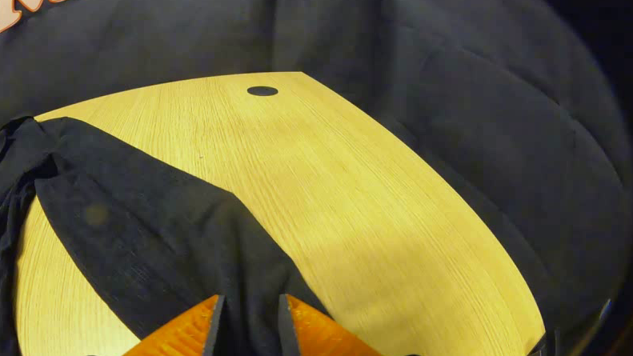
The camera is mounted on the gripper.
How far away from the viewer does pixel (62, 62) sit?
Roughly 35.8 cm
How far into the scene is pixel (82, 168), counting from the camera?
Roughly 19.8 cm
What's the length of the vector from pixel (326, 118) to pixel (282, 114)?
Roughly 6.0 cm
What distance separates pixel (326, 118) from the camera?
Roughly 35.9 cm
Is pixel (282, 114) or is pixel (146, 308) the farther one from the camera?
Pixel (282, 114)
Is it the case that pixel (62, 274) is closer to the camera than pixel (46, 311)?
No
